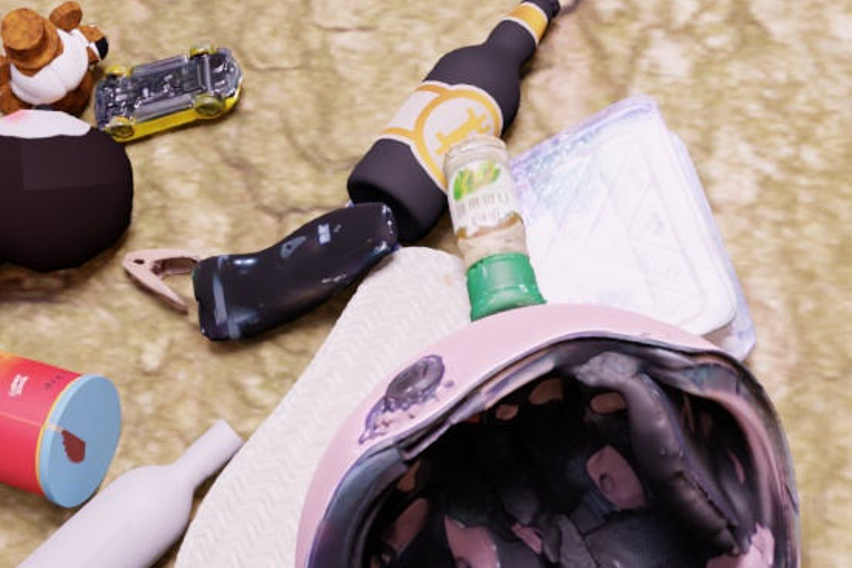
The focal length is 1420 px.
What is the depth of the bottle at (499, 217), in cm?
79.3
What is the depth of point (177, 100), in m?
0.921
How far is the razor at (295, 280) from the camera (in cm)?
84.4
